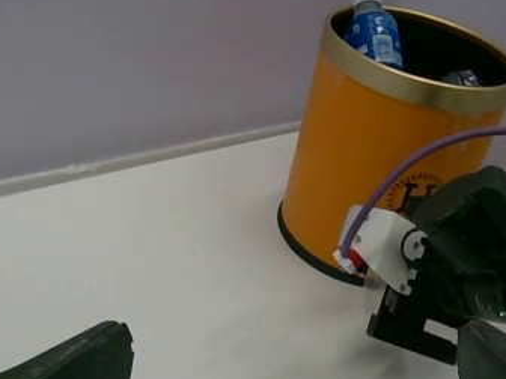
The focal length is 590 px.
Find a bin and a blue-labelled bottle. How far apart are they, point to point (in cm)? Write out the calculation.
Bin: at (371, 113), depth ≈ 58.9 cm
Blue-labelled bottle: at (371, 33), depth ≈ 63.3 cm
Difference in the image plane ≈ 9.8 cm
Depth difference = 63.3 - 58.9 = 4.4 cm
Straight-line distance = sqrt(difference in the image plane^2 + depth difference^2) = sqrt(9.8^2 + 4.4^2) = 10.7 cm
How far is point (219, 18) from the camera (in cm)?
79.6
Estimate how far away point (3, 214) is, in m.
0.673
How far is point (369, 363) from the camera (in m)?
0.623
